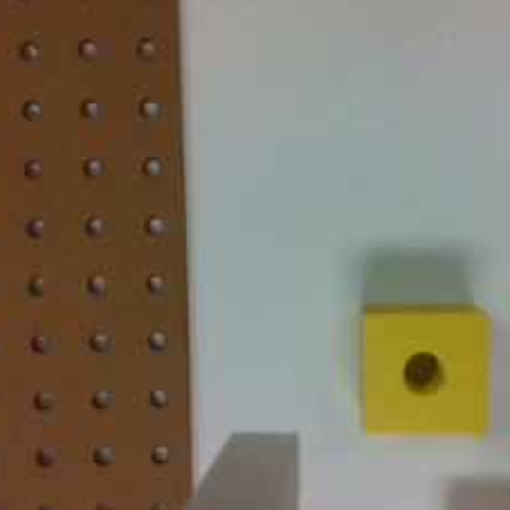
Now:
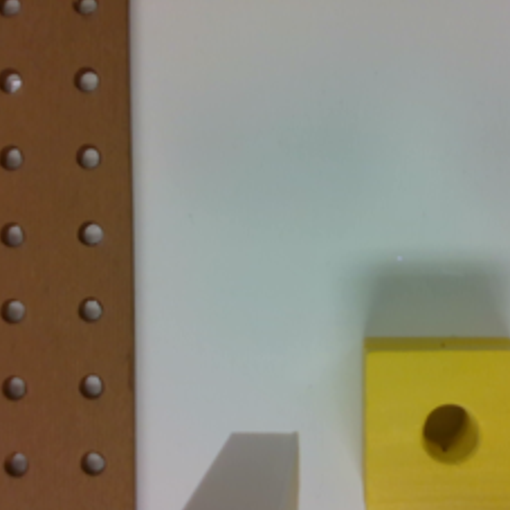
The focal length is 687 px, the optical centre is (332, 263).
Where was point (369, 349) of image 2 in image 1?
[365, 312]
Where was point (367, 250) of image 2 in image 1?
[364, 237]
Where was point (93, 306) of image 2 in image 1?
[157, 281]
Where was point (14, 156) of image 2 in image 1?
[94, 166]
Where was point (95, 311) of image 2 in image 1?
[158, 284]
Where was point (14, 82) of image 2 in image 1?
[93, 108]
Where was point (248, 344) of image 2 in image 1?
[273, 309]
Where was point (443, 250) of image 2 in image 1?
[422, 237]
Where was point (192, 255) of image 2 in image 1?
[230, 241]
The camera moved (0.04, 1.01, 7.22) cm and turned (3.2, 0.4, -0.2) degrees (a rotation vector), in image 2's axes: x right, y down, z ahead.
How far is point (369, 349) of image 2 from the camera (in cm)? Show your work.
In image 1: (365, 312)
Lens distortion: small
Without the rotation = (365, 312) rotated by (-3.2, -0.4, 0.2) degrees = (360, 351)
Disparity in x = 360 - 369 = -9 px, too small to triangulate
Depth ≈ 20.8 cm
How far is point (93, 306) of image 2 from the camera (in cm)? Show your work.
In image 1: (157, 281)
Lens distortion: small
Without the rotation = (157, 281) rotated by (-3.2, -0.4, 0.2) degrees = (151, 319)
Disparity in x = 151 - 93 = 58 px
Pixels from centre = 151 - 332 = -181 px
Depth = (focal length · move right - pixels from centre · move ahead) / disparity = (687 · 0.04 - (-181) · 7.22) / 58 = (27.48 - (-1306.82)) / 58 = 1334.3 / 58 = 23.0 cm
